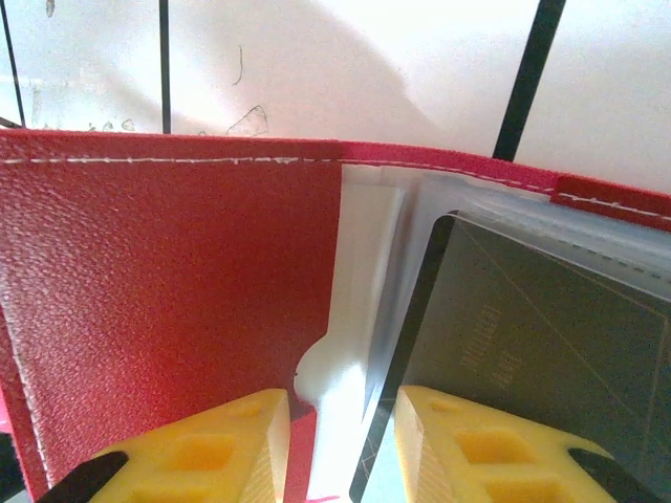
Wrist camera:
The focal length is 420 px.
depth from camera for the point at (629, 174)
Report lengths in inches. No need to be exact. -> The camera is 3in from the point at (629, 174).
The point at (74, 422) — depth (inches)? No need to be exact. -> 3in, roughly.
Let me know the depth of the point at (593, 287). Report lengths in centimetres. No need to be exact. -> It's about 6cm away.
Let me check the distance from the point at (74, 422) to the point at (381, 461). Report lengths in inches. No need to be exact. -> Roughly 3in.
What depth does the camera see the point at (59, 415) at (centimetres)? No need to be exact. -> It's roughly 7cm from the lens.
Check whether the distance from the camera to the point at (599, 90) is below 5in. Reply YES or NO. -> YES.
